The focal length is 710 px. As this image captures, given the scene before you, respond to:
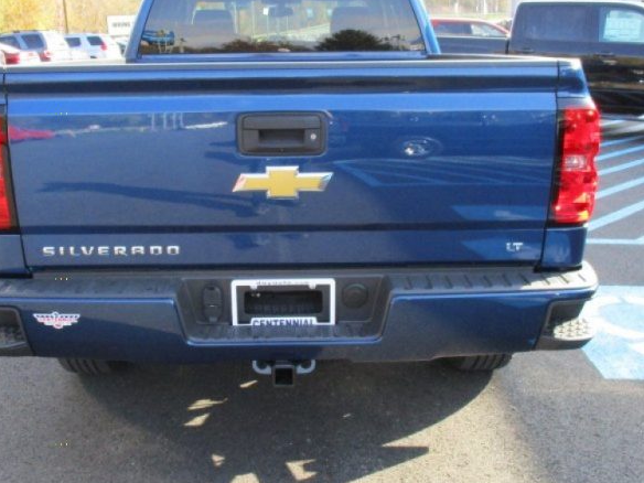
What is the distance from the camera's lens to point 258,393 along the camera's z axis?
356cm

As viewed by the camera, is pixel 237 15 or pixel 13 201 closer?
pixel 13 201

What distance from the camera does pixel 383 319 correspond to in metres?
2.62

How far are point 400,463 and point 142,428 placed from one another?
1.17 m

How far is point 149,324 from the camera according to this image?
2554 millimetres

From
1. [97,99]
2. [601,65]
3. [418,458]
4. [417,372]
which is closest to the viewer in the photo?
[97,99]

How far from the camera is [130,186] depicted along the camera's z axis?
2.49m

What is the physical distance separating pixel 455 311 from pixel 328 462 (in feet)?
3.00

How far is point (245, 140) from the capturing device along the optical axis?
246cm

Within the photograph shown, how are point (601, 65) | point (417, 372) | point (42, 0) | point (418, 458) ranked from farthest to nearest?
point (42, 0)
point (601, 65)
point (417, 372)
point (418, 458)

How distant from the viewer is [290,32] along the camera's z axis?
4196 millimetres

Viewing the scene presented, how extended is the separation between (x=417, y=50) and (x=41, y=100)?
2427 mm

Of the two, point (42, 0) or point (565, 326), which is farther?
point (42, 0)

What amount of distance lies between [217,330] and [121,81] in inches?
38.1

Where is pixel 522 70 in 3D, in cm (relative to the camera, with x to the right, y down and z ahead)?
(70, -60, 254)

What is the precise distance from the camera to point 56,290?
8.38ft

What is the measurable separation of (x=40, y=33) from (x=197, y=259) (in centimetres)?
2647

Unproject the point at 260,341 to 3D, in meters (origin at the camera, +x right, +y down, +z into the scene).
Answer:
(-0.22, 0.36, 2.60)

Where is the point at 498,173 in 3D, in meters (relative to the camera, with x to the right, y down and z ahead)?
(0.62, -0.24, 2.56)

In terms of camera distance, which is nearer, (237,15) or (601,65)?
(237,15)

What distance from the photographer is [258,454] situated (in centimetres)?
304

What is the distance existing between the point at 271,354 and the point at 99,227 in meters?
0.79

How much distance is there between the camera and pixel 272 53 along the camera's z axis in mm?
4072
